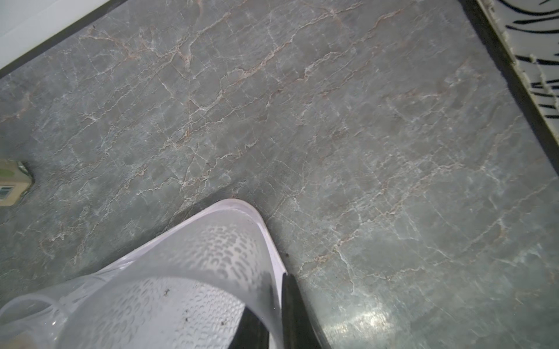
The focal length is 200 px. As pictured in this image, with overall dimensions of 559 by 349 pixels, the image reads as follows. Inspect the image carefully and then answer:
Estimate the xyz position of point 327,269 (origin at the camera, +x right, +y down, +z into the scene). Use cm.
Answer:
(5.2, 8.6, 18.7)

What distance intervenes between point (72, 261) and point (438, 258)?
38.7 cm

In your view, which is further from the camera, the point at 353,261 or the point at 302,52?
the point at 302,52

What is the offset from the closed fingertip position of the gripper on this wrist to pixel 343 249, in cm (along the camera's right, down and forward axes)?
(6.8, 1.7, 9.2)

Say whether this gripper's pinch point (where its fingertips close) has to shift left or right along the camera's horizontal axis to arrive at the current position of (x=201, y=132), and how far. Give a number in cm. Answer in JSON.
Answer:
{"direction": "left", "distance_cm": 7.8}

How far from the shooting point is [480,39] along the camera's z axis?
182 mm

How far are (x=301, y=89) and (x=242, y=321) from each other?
0.630ft

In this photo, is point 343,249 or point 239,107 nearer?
point 343,249

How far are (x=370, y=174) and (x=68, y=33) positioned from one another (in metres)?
0.41

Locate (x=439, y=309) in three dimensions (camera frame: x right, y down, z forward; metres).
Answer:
(0.145, 0.112, 0.171)

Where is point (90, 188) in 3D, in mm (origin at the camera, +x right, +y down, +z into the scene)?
(-218, 17, 233)

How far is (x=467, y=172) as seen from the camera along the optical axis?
175 millimetres

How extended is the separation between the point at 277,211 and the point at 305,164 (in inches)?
2.06

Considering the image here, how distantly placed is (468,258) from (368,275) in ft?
0.28

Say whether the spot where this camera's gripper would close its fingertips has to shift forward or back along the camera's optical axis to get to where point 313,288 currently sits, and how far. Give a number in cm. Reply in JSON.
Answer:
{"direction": "forward", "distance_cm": 9.3}

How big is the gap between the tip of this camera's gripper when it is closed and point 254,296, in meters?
0.02

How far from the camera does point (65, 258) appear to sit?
0.760ft

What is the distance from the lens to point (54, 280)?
23.2cm

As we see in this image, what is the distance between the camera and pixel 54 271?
232 millimetres

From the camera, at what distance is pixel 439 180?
0.584ft

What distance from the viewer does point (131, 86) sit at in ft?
0.77

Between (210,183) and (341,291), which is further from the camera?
(210,183)

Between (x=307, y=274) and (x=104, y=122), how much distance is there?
0.28m

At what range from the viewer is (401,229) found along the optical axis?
0.18 meters

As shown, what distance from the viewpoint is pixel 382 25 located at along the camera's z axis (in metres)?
0.20
